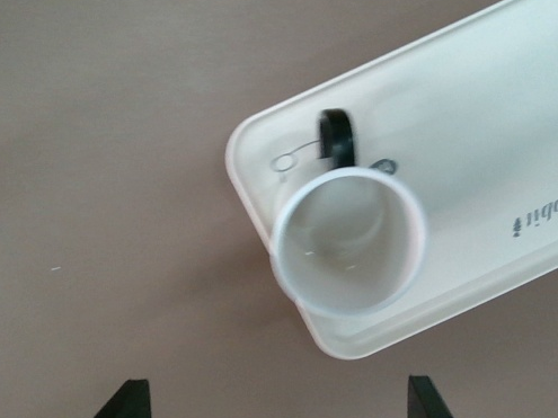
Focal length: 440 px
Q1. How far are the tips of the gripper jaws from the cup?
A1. 20.0 centimeters

